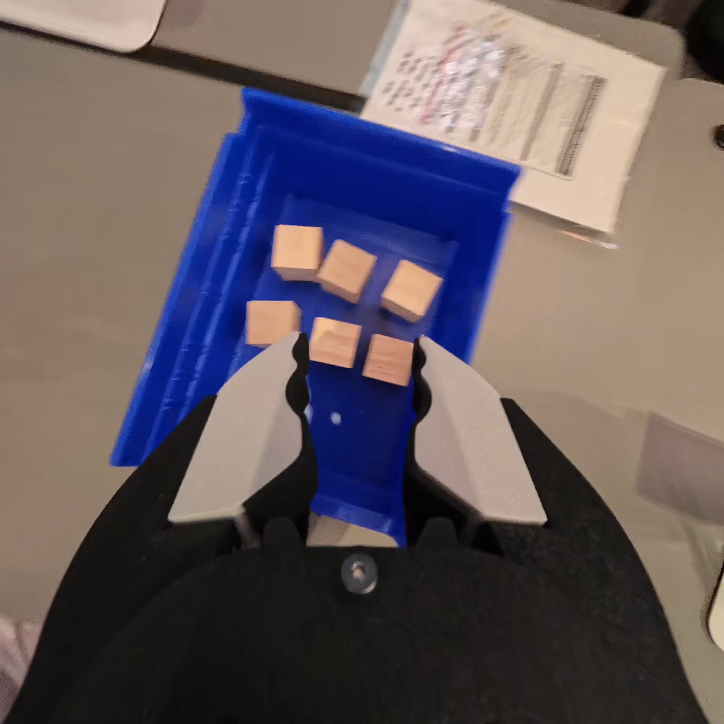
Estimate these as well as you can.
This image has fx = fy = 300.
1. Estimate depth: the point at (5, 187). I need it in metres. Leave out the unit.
0.319
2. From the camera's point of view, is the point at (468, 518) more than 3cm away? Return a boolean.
true
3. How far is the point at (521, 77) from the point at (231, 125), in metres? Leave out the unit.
0.314
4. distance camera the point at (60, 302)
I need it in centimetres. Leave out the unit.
31.3
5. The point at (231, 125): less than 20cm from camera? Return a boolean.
false
